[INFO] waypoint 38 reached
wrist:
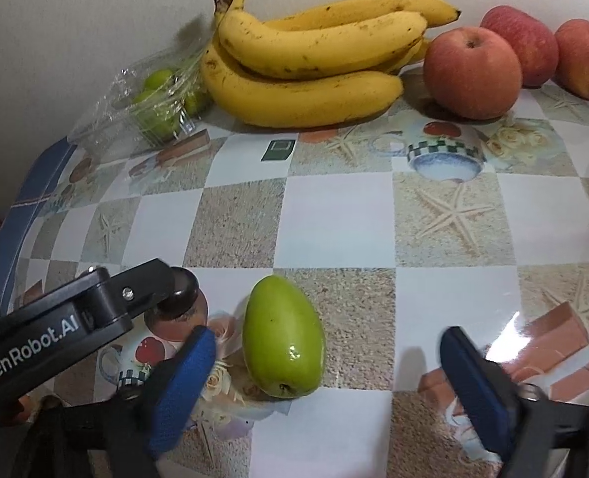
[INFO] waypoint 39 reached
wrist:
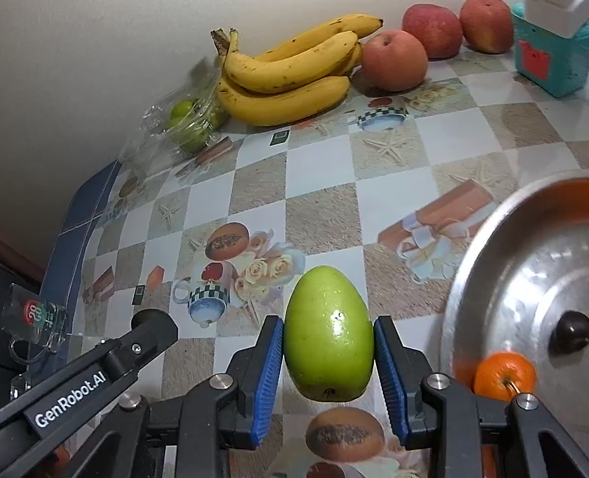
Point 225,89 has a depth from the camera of 0.348 m.
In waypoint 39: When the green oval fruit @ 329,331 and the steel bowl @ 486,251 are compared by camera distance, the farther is the steel bowl.
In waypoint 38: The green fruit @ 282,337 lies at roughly 0.117 m from the camera.
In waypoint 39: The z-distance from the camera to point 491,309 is 0.159 m.
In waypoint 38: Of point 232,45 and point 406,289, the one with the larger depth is point 232,45.
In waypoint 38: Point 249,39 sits 0.191 m from the camera.
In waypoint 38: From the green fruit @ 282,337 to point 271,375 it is 0.017 m.
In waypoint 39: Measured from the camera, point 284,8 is 0.336 m away.
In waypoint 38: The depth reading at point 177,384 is 0.082 m.
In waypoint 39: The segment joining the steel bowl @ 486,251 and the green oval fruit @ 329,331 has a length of 0.117 m.
